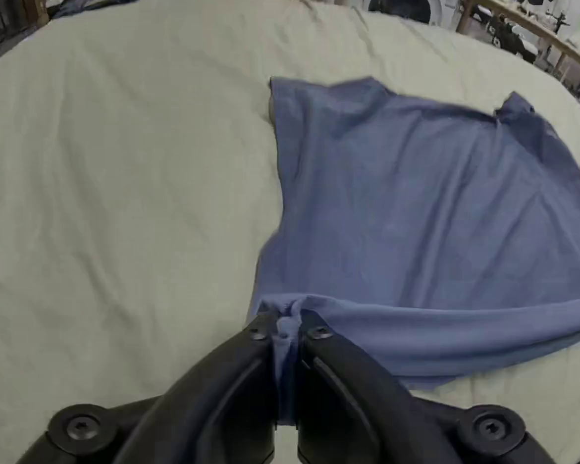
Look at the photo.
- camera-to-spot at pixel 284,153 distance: 11.2 in
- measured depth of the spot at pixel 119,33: 16.3 in
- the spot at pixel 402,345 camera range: 6.4 in
